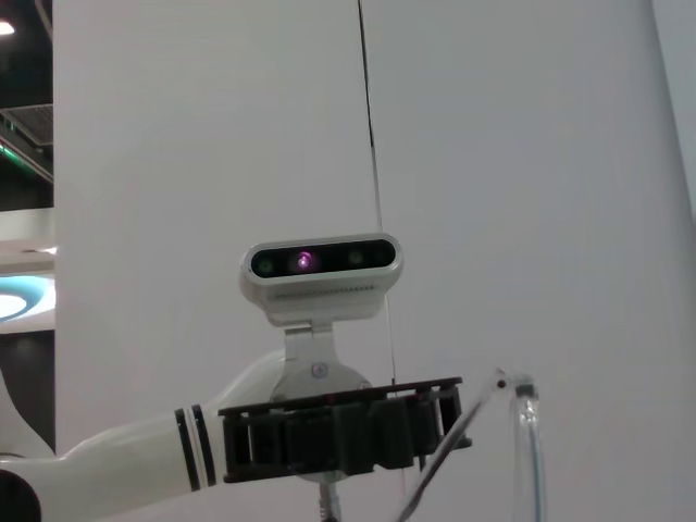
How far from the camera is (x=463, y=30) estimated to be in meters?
0.81

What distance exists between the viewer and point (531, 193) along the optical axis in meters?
0.78

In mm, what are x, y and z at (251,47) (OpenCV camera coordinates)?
(-129, -267, 821)

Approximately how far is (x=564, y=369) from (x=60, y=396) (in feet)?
1.92

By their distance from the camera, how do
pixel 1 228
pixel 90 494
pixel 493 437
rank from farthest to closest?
pixel 1 228, pixel 493 437, pixel 90 494

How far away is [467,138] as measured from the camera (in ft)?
2.60

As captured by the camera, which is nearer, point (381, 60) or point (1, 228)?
point (381, 60)

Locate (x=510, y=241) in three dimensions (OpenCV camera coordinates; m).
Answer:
(0.182, -0.024, 0.776)

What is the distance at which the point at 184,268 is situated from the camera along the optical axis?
31.23 inches

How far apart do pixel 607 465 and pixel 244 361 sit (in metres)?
0.42

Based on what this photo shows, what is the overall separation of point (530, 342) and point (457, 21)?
0.40 meters

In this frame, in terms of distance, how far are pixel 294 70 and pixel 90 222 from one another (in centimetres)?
31.1

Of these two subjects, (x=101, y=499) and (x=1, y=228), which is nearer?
(x=101, y=499)

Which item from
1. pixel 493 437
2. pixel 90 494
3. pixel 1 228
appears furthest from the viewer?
pixel 1 228

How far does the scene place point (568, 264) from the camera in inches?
30.27

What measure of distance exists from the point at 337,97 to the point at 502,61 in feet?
0.67

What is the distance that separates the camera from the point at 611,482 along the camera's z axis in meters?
0.73

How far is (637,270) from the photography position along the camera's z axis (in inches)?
30.03

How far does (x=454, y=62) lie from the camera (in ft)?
2.64

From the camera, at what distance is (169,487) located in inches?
15.21

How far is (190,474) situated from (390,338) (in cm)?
40.6

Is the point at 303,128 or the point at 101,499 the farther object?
the point at 303,128

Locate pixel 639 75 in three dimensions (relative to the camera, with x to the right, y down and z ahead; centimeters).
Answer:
(33.9, -22.4, 79.4)
